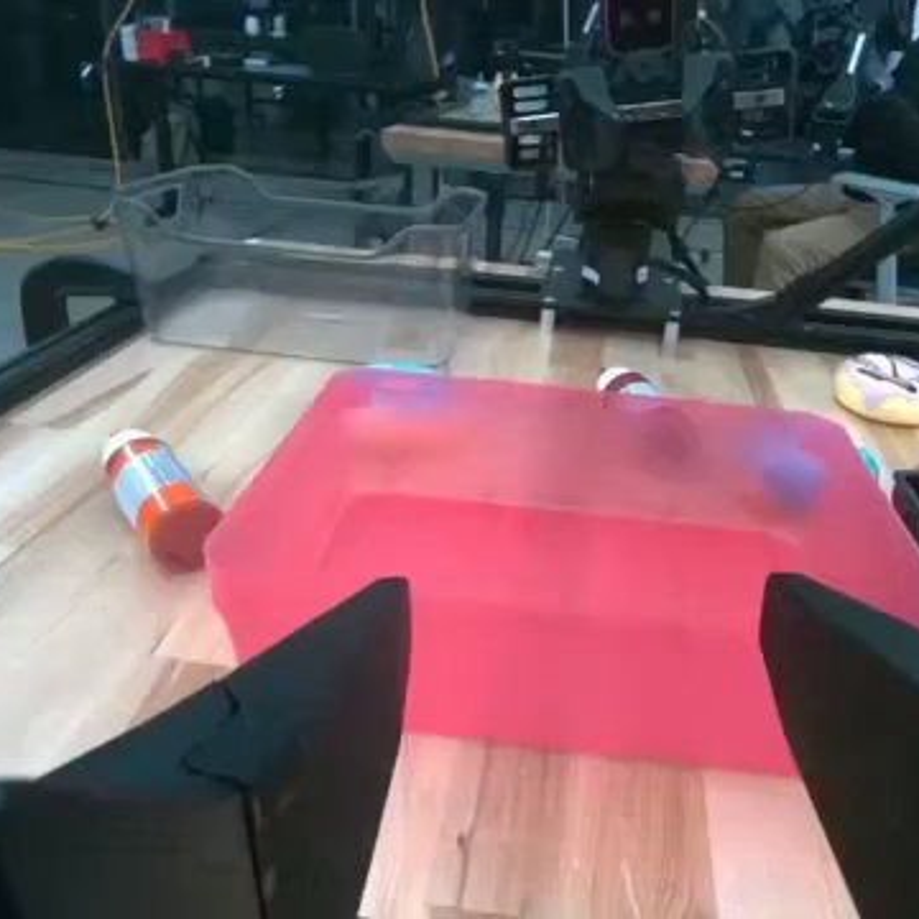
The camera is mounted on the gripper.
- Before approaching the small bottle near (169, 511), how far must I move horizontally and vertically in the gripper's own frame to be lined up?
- left by 0.164 m; down by 0.085 m
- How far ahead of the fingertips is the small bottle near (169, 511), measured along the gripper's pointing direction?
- around 0.232 m
